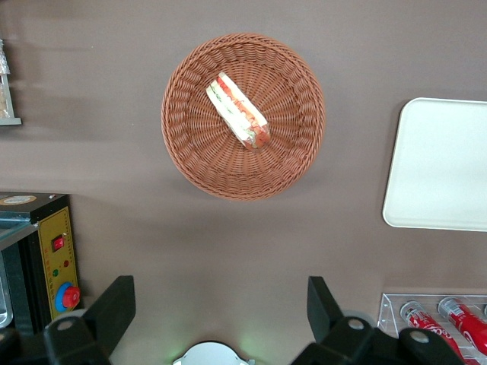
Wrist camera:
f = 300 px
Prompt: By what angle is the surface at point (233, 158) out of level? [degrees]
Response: Approx. 1 deg.

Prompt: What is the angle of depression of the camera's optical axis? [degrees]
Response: Approx. 76 deg.

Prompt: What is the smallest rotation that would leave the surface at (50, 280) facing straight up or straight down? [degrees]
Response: Approx. 88 deg.

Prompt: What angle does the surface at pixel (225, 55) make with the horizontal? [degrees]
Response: Approx. 60 deg.

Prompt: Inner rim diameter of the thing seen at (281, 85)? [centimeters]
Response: Approx. 27.5 centimeters.

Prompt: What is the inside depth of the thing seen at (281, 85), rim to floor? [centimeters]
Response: Approx. 4.6 centimeters.

